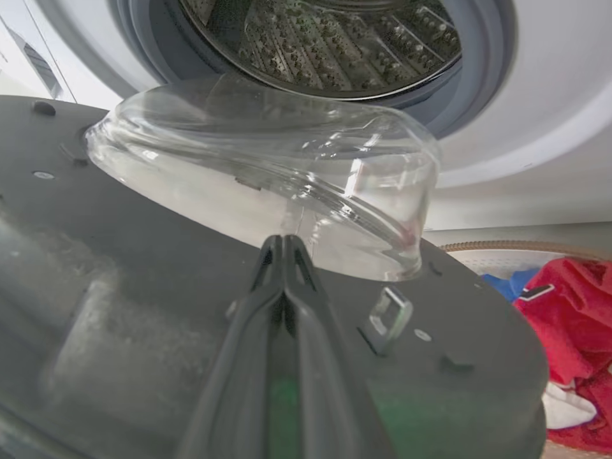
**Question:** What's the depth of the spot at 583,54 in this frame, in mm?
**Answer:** That's 208 mm.

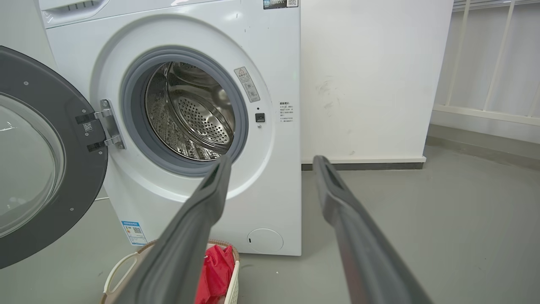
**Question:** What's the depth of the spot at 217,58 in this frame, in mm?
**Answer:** That's 462 mm.

